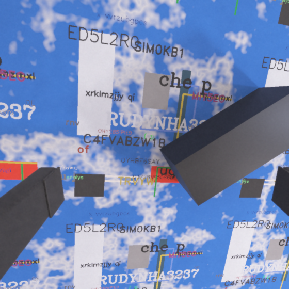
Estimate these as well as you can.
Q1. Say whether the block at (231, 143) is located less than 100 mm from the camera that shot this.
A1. No

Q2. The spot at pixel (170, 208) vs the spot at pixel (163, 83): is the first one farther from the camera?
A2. Yes

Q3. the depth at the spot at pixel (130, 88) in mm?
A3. 166 mm

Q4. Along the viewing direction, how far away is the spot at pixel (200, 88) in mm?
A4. 176 mm

